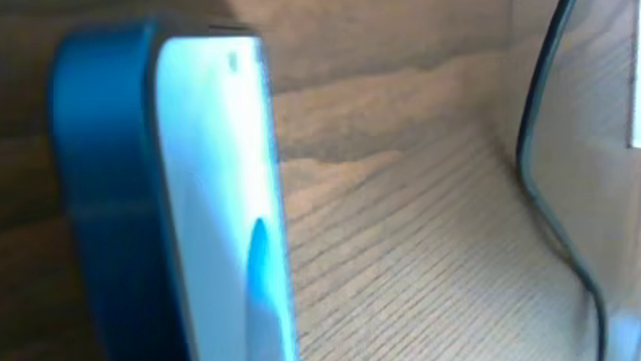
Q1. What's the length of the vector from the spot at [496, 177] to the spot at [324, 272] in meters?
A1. 0.093

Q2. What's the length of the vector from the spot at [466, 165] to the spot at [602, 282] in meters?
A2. 0.188

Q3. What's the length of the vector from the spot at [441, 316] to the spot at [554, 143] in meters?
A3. 0.099

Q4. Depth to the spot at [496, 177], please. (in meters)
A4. 0.196

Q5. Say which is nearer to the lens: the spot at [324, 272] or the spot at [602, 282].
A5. spot at [324, 272]

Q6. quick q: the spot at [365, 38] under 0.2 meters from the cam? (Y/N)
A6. Y

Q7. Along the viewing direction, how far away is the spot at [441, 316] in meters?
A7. 0.180

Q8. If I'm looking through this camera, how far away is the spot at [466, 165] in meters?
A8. 0.179

